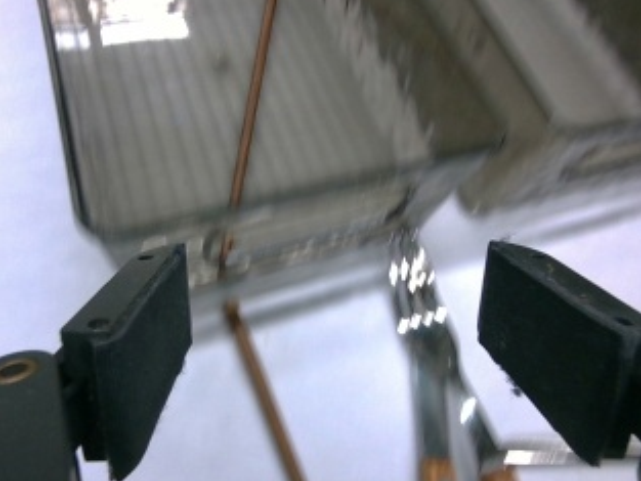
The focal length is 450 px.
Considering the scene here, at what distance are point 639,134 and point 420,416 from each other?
0.159 metres

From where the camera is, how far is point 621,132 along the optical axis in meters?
0.191

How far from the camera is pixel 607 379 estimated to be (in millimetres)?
69

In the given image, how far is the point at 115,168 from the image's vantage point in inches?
8.43

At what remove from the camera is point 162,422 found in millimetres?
176

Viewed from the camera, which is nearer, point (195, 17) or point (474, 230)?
point (474, 230)

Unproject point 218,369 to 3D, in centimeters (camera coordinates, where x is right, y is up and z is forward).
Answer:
(-4.4, -5.5, 18.8)

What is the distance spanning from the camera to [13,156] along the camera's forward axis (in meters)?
0.210

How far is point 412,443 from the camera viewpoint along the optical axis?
193mm

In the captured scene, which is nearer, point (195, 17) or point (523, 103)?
point (523, 103)

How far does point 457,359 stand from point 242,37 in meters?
0.219

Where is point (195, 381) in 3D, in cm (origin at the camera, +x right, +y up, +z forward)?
(-5.3, -5.9, 18.5)

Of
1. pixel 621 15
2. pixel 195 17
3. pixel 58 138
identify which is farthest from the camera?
pixel 621 15

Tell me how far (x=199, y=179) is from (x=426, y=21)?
0.423 feet

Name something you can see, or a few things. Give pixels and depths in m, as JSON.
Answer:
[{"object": "fork", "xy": [424, 332], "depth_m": 0.213}]

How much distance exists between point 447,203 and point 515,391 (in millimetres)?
101

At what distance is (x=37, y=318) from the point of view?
7.16 inches

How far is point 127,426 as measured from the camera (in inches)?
2.64
